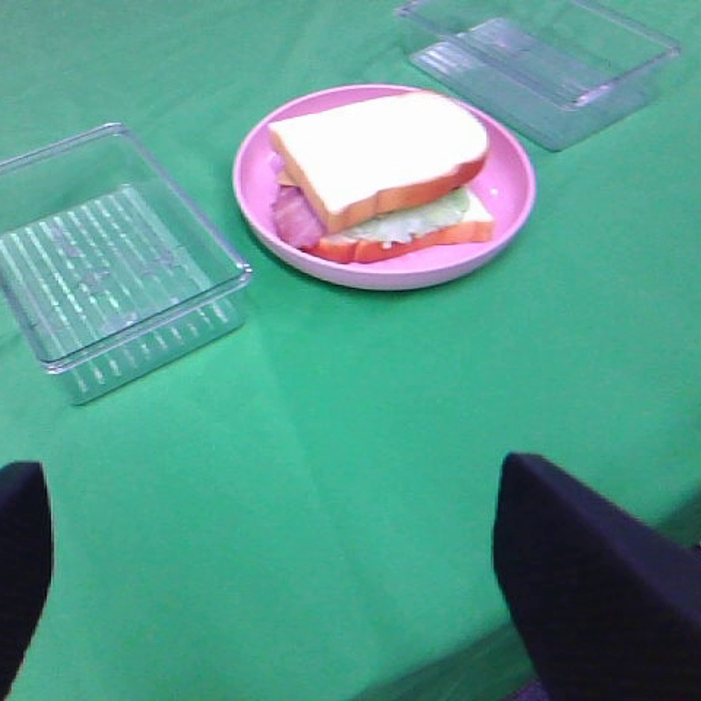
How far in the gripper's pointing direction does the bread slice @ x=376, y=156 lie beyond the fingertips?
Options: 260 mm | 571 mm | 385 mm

385 mm

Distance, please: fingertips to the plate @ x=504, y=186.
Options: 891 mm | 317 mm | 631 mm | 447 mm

447 mm

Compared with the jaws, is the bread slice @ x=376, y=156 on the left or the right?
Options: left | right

right

